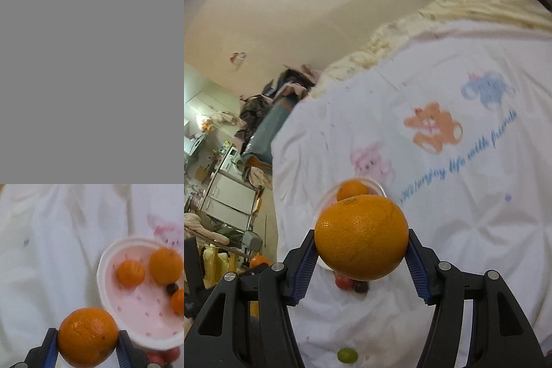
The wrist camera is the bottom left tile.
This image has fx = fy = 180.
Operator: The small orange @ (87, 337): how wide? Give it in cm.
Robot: 4.2 cm.
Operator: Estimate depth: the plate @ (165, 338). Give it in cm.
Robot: 23.9 cm.
